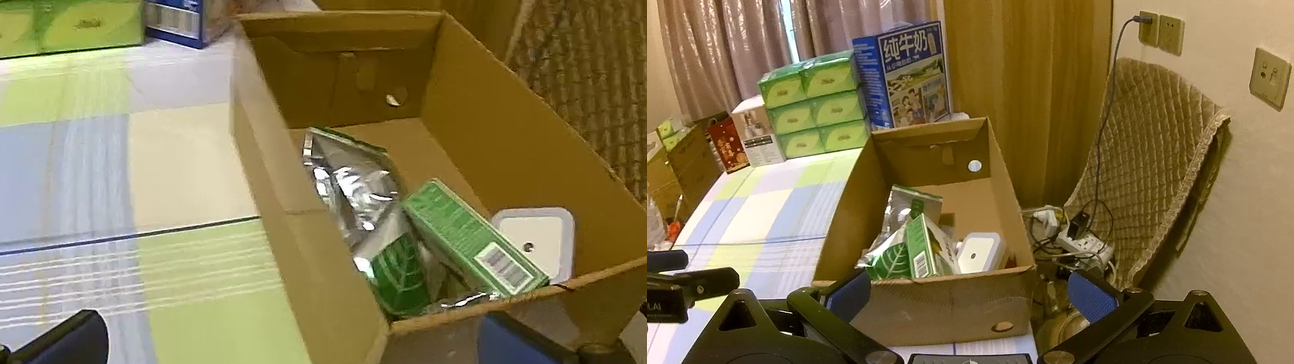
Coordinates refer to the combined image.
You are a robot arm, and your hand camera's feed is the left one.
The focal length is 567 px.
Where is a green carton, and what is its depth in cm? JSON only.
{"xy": [472, 235], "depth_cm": 33.7}
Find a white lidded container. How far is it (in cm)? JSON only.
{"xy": [533, 235], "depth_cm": 37.1}
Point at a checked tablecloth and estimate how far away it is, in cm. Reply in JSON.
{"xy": [3, 182], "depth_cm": 46.3}
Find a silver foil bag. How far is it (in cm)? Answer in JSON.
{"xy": [351, 182], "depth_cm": 39.6}
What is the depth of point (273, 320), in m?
0.39
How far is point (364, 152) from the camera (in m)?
0.42
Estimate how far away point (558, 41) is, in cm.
85.3
